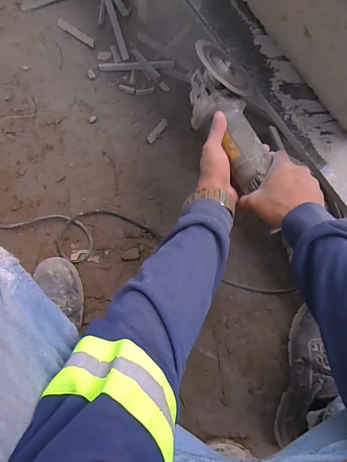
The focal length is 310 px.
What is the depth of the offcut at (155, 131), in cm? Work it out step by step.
Edge pixels: (166, 120), (147, 142)
Real size ≈ 7.0 cm
Size in pixels = sqrt((166 - 147)^2 + (142 - 120)^2) = 29 px
Depth = focal length * real size / size in pixels = 310 * 7.0 / 29 = 74.8 cm
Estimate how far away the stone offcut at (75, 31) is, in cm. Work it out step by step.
Edge pixels: (57, 20), (94, 45)
Real size ≈ 11.2 cm
Size in pixels = sqrt((94 - 57)^2 + (45 - 20)^2) = 45 px
Depth = focal length * real size / size in pixels = 310 * 11.2 / 45 = 77.2 cm
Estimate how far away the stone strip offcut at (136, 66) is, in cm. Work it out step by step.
Edge pixels: (98, 68), (174, 64)
Real size ≈ 18.9 cm
Size in pixels = sqrt((174 - 98)^2 + (68 - 64)^2) = 76 px
Depth = focal length * real size / size in pixels = 310 * 18.9 / 76 = 77.1 cm
